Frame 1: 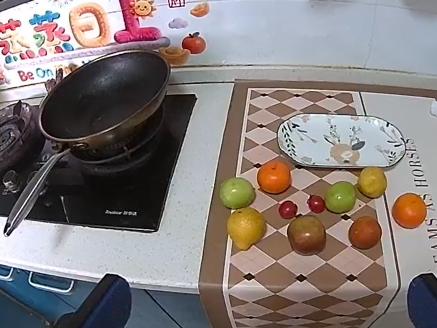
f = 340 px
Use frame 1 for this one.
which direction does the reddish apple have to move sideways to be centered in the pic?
Left

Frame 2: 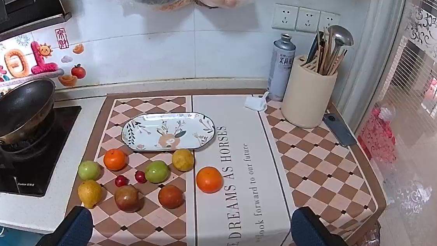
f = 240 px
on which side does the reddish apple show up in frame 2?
Left

